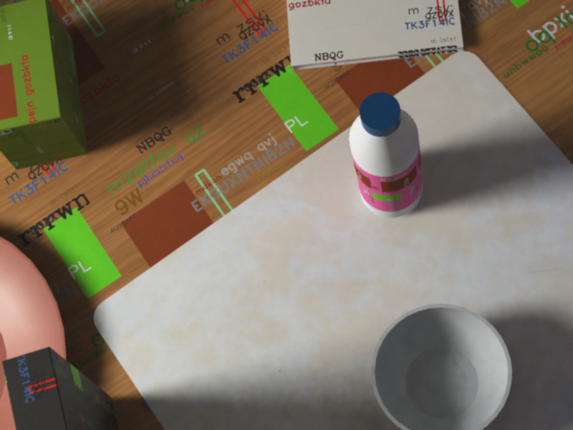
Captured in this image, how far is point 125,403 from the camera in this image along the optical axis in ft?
3.527

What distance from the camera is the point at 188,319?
3.582 ft

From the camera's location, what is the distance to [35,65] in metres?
1.098

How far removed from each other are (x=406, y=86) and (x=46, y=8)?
0.314 metres

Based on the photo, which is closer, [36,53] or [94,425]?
[94,425]

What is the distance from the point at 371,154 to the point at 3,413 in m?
0.372

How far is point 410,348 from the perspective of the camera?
1.049 metres

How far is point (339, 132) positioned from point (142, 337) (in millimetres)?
242

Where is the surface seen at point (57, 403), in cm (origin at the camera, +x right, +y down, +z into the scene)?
(-15.7, 12.9, 90.1)

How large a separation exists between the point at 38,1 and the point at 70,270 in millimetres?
230

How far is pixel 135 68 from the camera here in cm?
117.8

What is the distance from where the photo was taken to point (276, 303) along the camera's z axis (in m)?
1.087

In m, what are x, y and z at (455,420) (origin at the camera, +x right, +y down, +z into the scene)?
(0.132, 0.160, 1.028)

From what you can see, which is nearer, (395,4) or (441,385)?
(441,385)

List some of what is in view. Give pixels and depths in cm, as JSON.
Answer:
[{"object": "bowl", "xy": [441, 370], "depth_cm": 104.7}]

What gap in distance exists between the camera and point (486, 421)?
3.242 ft

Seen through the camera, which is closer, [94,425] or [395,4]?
[94,425]

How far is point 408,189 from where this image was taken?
1.051m
